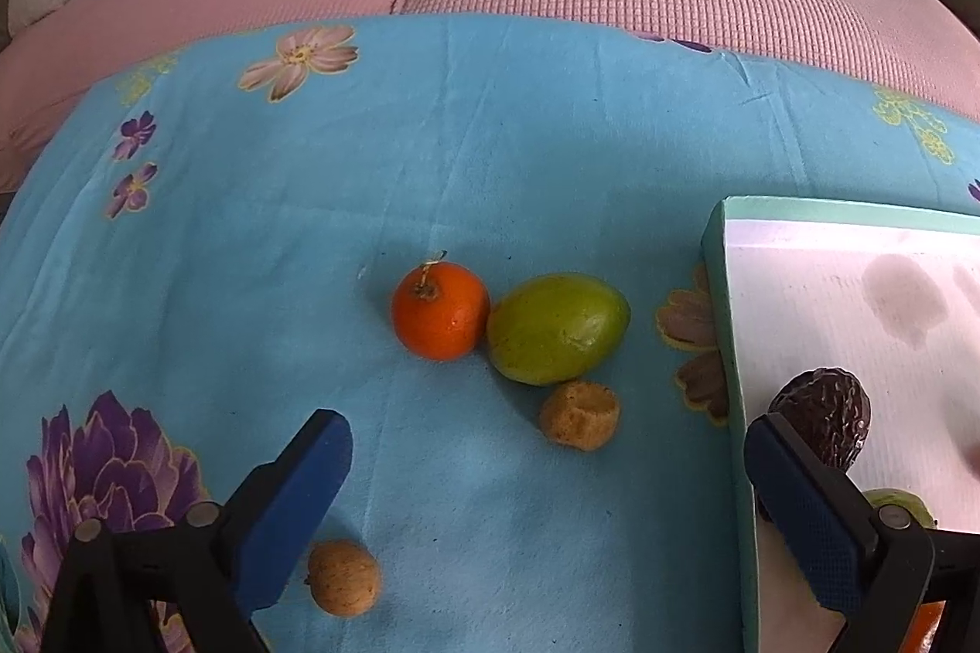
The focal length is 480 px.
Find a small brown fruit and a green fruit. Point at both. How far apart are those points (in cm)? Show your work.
Small brown fruit: at (581, 412), depth ≈ 14.5 cm
Green fruit: at (559, 324), depth ≈ 15.1 cm
Gap in the image plane ≈ 2.8 cm
Depth gap = 15.1 - 14.5 = 0.6 cm
Straight-line distance = sqrt(gap in the image plane^2 + depth gap^2) = sqrt(2.8^2 + 0.6^2) = 2.9 cm
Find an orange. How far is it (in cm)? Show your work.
Position in the image: (439, 307)
Edges: (417, 355), (461, 267)
Apparent size = sqrt((461 - 417)^2 + (355 - 267)^2) = 98 px
Real size ≈ 3.5 cm
Depth = focal length * real size / apparent size = 480 * 3.5 / 98 = 17.1 cm
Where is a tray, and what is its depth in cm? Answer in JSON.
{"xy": [937, 359], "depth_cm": 16.9}
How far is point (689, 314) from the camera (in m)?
0.18
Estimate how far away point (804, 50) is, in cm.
31.5
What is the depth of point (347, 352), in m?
0.17
